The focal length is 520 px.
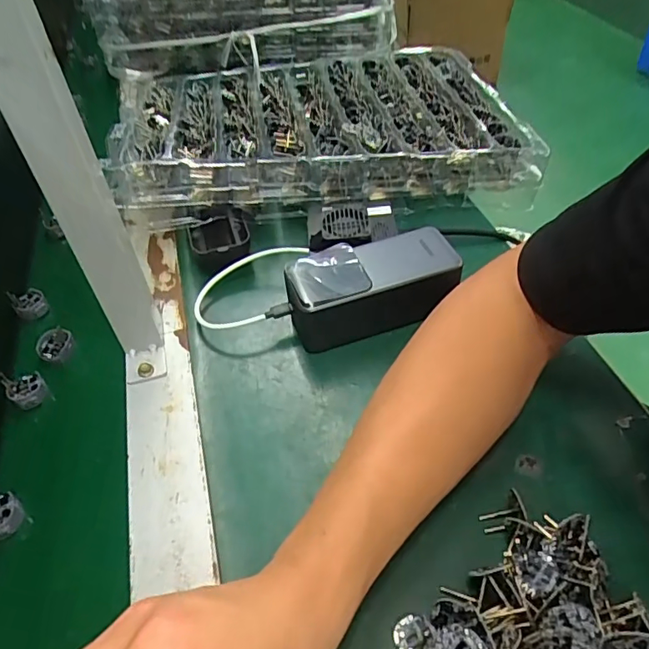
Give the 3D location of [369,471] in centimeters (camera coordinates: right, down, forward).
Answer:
(2.2, 7.3, 25.9)

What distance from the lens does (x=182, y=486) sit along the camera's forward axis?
0.336 m

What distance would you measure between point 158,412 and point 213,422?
43 millimetres

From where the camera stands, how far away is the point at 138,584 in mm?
298

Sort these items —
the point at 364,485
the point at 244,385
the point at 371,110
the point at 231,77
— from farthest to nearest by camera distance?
the point at 231,77 > the point at 371,110 > the point at 244,385 > the point at 364,485

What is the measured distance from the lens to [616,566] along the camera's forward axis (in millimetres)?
290

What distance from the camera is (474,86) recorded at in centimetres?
58.5

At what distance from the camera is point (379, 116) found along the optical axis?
21.16 inches

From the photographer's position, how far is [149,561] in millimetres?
305

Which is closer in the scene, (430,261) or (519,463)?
(519,463)

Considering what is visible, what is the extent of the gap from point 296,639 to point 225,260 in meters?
0.314

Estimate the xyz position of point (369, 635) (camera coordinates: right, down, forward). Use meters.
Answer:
(0.024, 0.164, 0.277)

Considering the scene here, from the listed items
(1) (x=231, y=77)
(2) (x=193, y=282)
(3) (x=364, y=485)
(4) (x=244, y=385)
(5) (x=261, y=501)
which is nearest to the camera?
(3) (x=364, y=485)

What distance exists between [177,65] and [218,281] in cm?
45.6

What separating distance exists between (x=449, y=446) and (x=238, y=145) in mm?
335

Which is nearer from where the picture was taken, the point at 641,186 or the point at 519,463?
the point at 641,186

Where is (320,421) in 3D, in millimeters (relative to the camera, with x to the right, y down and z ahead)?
(-3, 68, 364)

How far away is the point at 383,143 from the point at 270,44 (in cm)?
34.3

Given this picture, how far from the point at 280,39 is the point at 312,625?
723 millimetres

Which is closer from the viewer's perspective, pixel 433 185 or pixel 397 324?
pixel 397 324

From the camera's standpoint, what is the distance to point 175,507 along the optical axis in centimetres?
32.7

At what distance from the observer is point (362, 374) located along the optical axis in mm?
391

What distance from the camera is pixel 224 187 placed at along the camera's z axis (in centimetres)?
45.5
